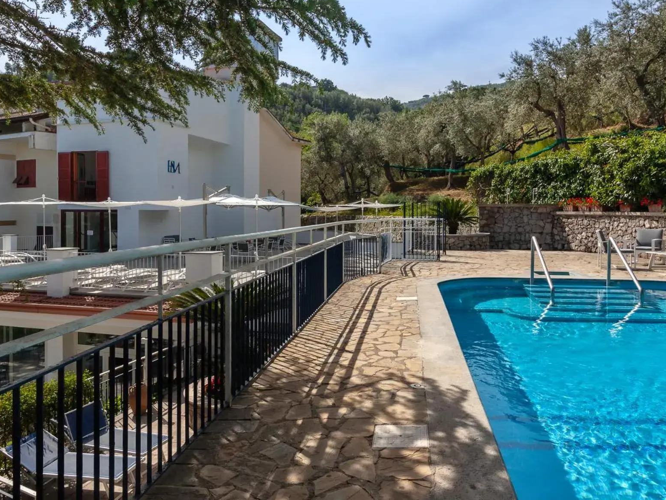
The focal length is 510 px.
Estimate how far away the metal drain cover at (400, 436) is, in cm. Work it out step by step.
Opposite edges: (373, 436), (428, 436)
True size: about 36.6 cm
Apparent size = 428 - 373 = 55 px
Depth = focal length * true size / apparent size = 510 * 36.6 / 55 = 339.4 cm
